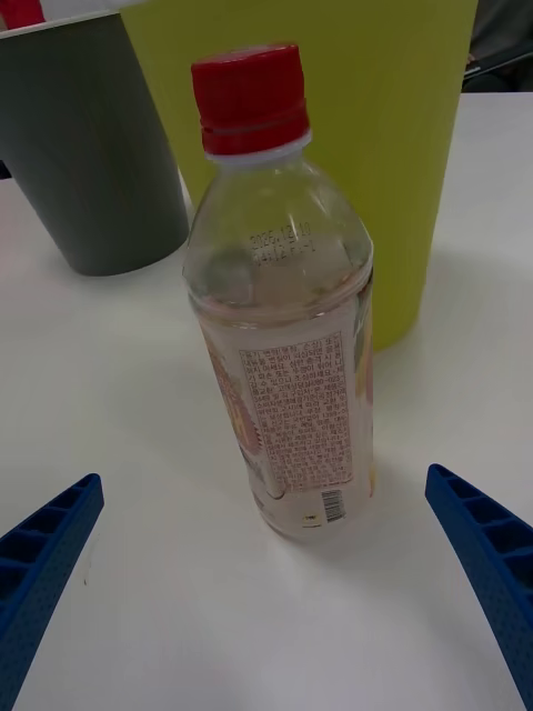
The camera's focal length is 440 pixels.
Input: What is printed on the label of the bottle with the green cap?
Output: The bottle's cap is red, not green, and its label has a block of small Korean text and a barcode.
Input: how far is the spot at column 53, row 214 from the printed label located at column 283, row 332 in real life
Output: 39.8 cm.
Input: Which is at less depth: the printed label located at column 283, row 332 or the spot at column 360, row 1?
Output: The printed label located at column 283, row 332.
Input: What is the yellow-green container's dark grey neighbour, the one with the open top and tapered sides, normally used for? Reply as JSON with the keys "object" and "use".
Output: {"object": "dark grey tapered container", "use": "holding things"}
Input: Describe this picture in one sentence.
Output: A clear plastic bottle with a red cap and a printed label stands on a white surface between two blue gripper fingers, with a yellow-green container and a dark grey one behind it.
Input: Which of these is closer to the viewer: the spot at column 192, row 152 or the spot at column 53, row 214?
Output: The spot at column 192, row 152.
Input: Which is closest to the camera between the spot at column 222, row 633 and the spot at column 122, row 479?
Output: The spot at column 222, row 633.
